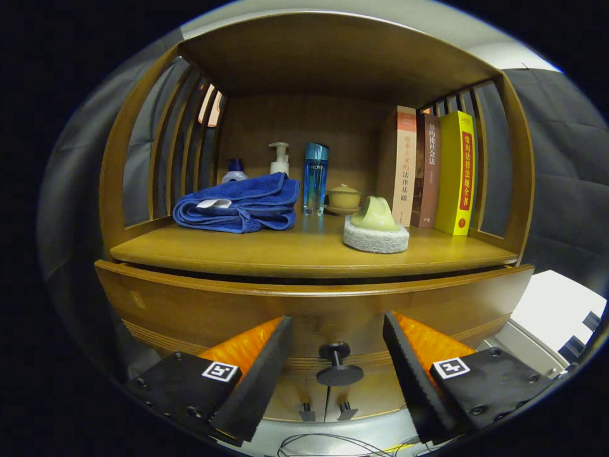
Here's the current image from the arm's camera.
Let me know the depth of the spot at pixel column 498, row 263. Use a full sentence.
The estimated depth of the spot at pixel column 498, row 263 from the camera is 17.6 cm.
Estimate depth: the drawer @ column 315, row 304. Use a full sentence.
The drawer @ column 315, row 304 appears at a camera distance of 13.1 cm.
Which would the camera see as farther away: the spot at pixel column 321, row 132 or the spot at pixel column 322, row 325? Use a full sentence.
From the camera's viewpoint, the farther of the spot at pixel column 321, row 132 and the spot at pixel column 322, row 325 is the spot at pixel column 321, row 132.
How far away does the spot at pixel column 489, row 256 sit from the point where this was shot? Use a full sentence.
The spot at pixel column 489, row 256 is at a depth of 18.4 cm.
